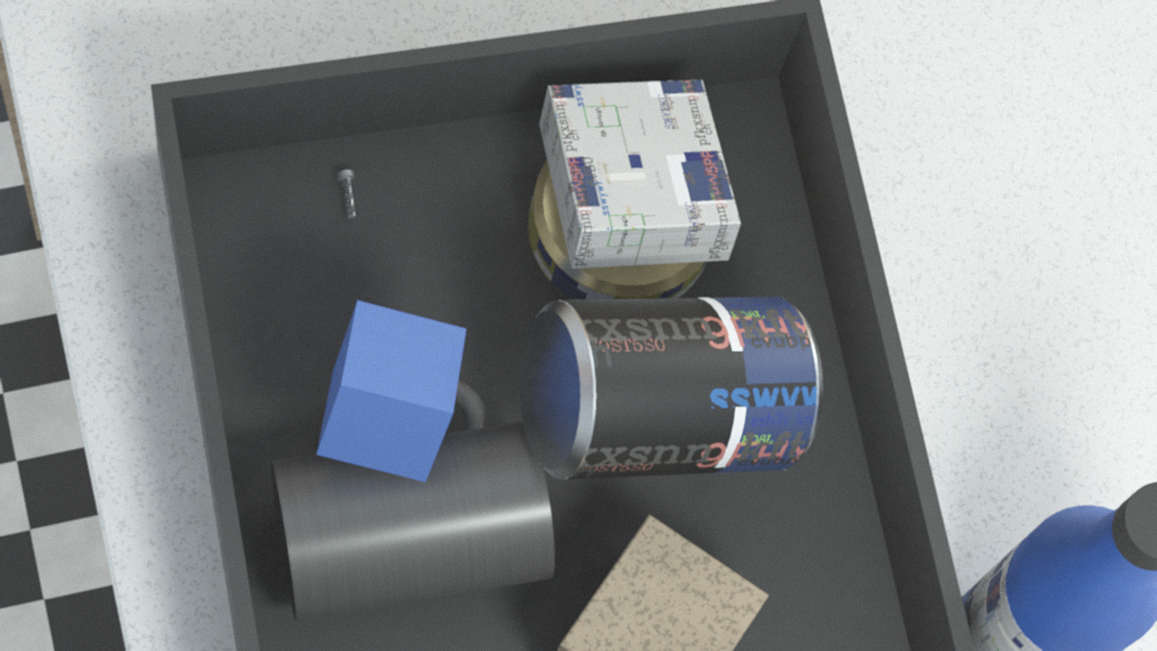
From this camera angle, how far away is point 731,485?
1239 mm

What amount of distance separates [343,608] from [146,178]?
0.757 ft

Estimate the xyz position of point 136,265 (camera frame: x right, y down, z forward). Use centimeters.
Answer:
(-20.0, -2.7, 124.5)

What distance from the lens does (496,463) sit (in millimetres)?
1161

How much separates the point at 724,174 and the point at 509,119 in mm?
127

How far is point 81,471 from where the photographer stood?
201.4 cm

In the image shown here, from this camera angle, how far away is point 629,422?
3.661 feet

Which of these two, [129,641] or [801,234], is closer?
[129,641]

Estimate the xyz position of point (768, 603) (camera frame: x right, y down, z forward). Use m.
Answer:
(0.084, 0.123, 1.224)

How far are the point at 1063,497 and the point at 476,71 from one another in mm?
329

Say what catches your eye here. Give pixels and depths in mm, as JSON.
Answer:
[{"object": "bolt", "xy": [347, 191], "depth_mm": 1258}, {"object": "cube", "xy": [391, 391], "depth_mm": 1119}]

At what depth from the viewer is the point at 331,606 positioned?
115.9 cm

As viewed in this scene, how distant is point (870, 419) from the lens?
1.231 m

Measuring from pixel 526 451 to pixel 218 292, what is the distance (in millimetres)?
174

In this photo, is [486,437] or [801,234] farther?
[801,234]

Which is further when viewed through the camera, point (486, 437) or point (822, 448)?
point (822, 448)

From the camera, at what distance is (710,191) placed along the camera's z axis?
47.20 inches

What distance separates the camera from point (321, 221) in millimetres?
1258
